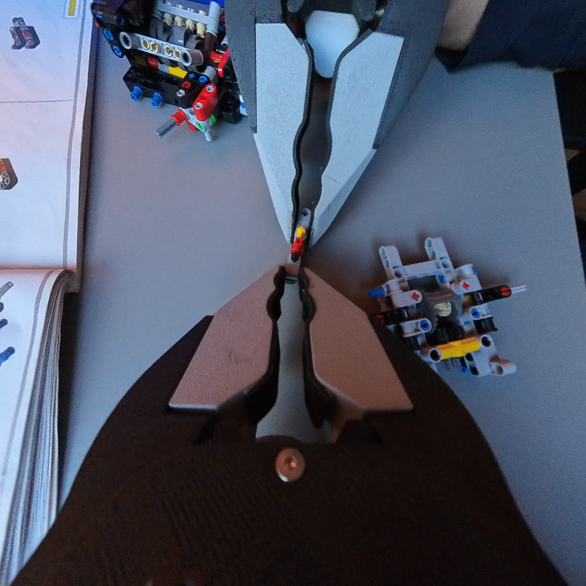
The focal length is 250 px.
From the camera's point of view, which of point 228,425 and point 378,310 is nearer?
point 228,425

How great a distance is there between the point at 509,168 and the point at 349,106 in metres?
0.164

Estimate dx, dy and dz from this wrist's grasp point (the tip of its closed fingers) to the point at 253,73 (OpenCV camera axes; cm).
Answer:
(-1.8, -8.8, -3.7)

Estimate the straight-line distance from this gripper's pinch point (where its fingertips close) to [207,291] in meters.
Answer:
0.056

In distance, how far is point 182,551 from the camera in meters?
0.040

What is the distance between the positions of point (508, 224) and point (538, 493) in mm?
172

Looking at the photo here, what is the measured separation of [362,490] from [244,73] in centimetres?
16.1

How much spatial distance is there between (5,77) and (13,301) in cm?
17.5

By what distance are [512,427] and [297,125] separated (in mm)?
213

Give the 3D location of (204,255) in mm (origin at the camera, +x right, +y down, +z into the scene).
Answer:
(-57, -24, 160)

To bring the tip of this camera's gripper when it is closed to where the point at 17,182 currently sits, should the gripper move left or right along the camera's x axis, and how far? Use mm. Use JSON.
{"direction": "left", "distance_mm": 176}

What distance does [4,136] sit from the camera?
0.164 meters

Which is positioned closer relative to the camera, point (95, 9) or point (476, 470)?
point (476, 470)

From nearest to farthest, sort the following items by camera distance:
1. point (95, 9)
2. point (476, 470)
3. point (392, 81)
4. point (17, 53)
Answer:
point (476, 470) < point (392, 81) < point (95, 9) < point (17, 53)

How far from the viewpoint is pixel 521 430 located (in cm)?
14.9

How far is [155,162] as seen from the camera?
6.82 inches

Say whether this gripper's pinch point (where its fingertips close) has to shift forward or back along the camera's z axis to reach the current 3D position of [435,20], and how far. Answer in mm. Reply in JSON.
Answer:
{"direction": "back", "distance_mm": 53}

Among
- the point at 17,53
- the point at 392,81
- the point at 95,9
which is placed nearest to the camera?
the point at 392,81

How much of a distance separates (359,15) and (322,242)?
0.105 metres

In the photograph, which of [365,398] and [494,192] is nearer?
[365,398]

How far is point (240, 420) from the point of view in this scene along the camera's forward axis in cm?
6.9

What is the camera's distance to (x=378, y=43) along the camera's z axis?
105 millimetres

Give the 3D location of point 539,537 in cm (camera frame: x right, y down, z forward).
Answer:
(13.7, 13.5, 13.6)

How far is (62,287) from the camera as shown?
13.8 centimetres

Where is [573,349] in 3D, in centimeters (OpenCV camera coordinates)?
(18.7, 3.7, 16.3)

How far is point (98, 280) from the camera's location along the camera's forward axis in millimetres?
152

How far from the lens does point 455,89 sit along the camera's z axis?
208 millimetres
